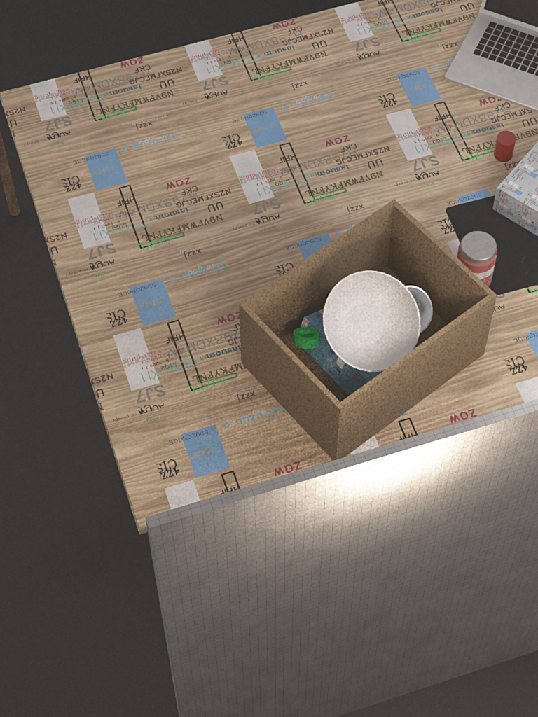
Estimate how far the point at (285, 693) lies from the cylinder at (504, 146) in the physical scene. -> 1.3 meters
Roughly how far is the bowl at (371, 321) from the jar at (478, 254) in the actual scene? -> 0.3 meters
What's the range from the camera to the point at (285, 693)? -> 3.4 meters
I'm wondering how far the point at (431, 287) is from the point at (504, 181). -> 0.3 meters
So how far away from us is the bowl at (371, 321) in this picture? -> 3.1 meters
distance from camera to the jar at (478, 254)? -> 3.2 meters
